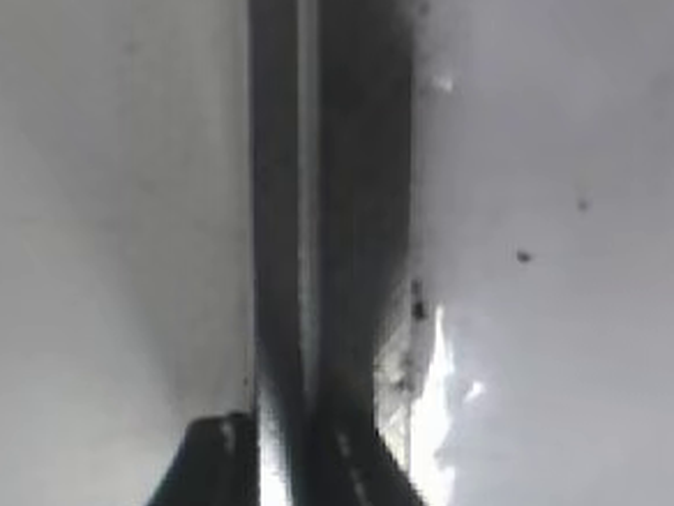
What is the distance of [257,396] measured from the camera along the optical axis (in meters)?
0.130

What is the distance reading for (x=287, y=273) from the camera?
0.403 ft

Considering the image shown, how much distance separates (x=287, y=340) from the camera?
0.126 m

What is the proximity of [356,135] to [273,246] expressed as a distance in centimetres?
1.5

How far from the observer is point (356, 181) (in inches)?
4.68

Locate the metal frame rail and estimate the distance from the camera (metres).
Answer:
(303,33), 0.112 metres

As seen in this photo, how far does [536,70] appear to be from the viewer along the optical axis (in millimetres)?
115

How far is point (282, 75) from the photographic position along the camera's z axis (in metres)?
0.114

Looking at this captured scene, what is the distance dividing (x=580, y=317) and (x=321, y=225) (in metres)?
0.030

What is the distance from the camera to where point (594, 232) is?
0.404 feet

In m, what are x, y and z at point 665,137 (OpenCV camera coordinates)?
(0.033, -0.012, 0.120)

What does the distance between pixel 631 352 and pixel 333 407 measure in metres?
0.033

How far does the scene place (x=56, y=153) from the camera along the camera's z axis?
11.6cm

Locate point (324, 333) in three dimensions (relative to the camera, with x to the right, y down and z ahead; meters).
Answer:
(-0.001, 0.009, 0.126)

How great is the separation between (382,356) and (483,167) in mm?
24
